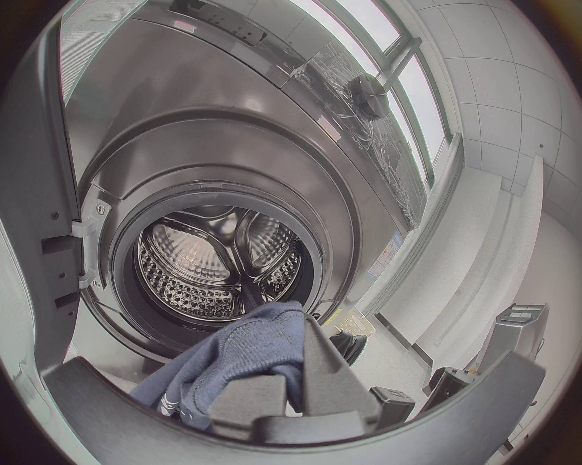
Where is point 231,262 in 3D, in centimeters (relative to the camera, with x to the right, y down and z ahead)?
(-19.6, 10.1, 50.1)

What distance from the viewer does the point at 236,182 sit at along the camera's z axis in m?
0.148

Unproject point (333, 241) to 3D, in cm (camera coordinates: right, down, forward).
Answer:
(6.5, 1.3, 23.2)

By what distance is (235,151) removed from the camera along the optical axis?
0.446 ft

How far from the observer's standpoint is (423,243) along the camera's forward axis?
1.616 m

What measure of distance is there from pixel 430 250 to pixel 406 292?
0.650 meters

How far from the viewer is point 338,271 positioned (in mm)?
267

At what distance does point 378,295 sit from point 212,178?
2017 mm

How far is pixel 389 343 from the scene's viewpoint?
1.377 metres

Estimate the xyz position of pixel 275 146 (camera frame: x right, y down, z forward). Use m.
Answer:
(-0.015, -0.087, 0.147)

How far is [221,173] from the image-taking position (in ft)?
0.459

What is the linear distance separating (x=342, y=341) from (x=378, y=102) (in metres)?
0.686

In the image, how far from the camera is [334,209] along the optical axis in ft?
0.678

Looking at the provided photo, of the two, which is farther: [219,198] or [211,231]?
[211,231]

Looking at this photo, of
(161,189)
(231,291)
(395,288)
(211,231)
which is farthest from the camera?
(395,288)

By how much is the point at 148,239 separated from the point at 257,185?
1.410ft

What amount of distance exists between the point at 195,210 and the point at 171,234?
0.114 metres

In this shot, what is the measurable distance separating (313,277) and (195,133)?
0.789 ft

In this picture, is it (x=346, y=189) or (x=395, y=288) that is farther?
(x=395, y=288)

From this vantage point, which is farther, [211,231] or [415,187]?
[211,231]

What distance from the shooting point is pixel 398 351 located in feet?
4.171

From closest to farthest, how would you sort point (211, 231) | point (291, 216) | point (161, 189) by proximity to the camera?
point (161, 189) < point (291, 216) < point (211, 231)

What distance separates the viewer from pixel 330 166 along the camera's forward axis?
172 mm
